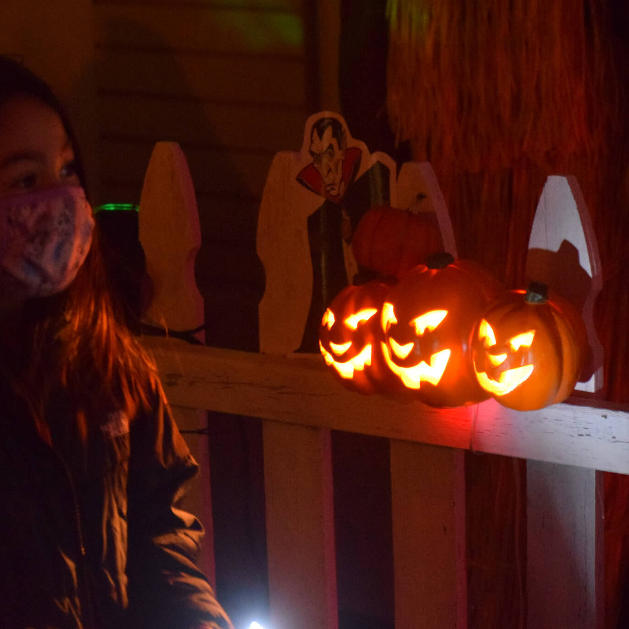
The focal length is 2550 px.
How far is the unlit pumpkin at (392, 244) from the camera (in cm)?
274.9
